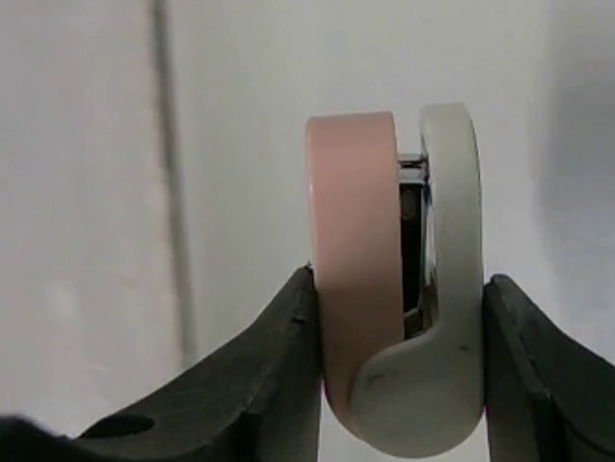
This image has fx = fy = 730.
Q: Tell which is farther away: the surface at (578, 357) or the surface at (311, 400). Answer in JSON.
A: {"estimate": "surface at (311, 400)"}
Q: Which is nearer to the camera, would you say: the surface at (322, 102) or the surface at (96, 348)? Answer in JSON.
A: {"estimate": "surface at (322, 102)"}
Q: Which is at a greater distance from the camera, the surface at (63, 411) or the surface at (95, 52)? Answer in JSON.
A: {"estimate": "surface at (63, 411)"}
